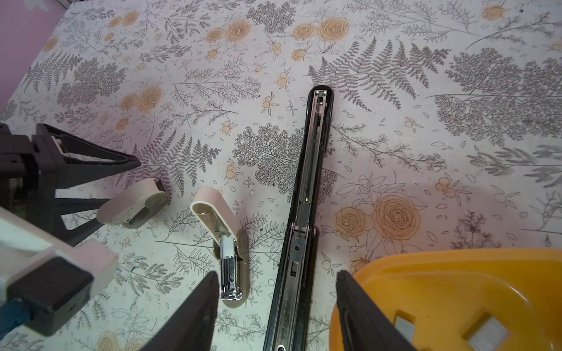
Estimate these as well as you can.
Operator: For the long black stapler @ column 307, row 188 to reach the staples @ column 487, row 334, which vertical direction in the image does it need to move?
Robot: down
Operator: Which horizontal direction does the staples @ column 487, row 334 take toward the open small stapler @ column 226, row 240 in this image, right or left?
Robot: left
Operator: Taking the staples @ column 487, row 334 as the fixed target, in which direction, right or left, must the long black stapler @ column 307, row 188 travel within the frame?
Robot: right
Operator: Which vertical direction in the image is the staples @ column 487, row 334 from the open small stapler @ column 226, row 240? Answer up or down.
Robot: down
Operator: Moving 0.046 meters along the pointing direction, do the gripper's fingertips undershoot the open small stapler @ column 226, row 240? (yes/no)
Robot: Yes.
